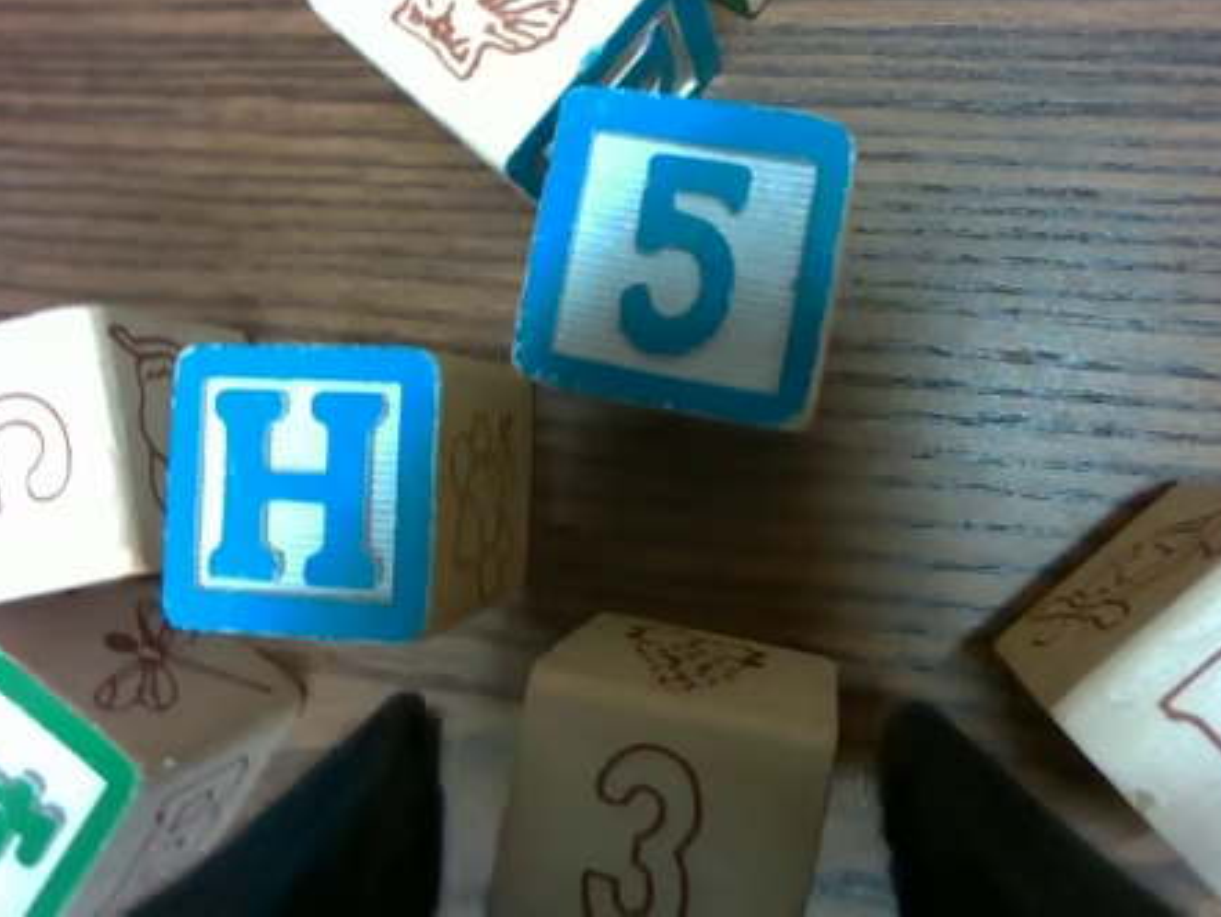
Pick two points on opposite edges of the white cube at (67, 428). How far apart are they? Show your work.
Physical size ≈ 3.0 cm
Opposite edges: (47, 310), (93, 580)
Size in the image = √((93 − 47)² + (580 − 310)²) = 274 px
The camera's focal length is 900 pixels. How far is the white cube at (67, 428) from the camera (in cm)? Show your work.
Distance = focal length × physical size / size in the image = 900 × 3.0 / 274 = 9.9 cm
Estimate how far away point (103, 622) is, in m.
0.11
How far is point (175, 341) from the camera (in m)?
0.11
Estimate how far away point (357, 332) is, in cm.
12.5
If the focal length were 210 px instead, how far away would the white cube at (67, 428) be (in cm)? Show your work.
Distance = focal length × physical size / size in the image = 210 × 3.0 / 274 = 2.3 cm
